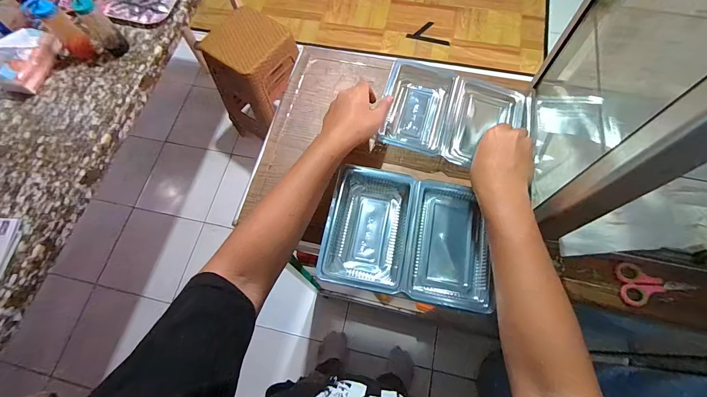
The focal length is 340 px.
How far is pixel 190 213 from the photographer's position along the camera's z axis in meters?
1.823

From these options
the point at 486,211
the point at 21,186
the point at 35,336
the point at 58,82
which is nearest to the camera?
the point at 486,211

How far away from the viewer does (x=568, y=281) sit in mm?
508

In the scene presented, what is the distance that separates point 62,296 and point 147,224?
0.477m

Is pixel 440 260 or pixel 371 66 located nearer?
pixel 440 260

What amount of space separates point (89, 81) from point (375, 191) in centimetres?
109.8

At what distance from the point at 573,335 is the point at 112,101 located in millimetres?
1277

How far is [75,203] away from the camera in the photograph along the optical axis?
94.4cm

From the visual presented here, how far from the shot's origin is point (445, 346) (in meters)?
1.430

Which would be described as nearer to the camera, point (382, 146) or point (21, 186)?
point (382, 146)

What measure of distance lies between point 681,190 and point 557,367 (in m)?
0.366

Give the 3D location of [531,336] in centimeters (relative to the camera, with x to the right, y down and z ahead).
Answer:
(19.2, 14.9, 36.2)

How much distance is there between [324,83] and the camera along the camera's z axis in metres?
0.656

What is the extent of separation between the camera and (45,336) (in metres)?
1.478

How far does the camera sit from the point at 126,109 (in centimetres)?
104.7

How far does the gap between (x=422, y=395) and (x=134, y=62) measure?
1.636 metres

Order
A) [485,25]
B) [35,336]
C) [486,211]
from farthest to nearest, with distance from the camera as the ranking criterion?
[485,25] → [35,336] → [486,211]

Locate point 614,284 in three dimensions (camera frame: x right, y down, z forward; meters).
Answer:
(0.383, 0.127, 0.494)

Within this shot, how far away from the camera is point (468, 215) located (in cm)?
51.7

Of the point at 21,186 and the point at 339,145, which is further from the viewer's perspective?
the point at 21,186

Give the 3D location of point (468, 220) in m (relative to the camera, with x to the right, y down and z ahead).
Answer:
(0.177, 0.034, 0.515)

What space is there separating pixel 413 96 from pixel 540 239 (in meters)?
0.351

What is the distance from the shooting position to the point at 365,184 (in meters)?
0.548
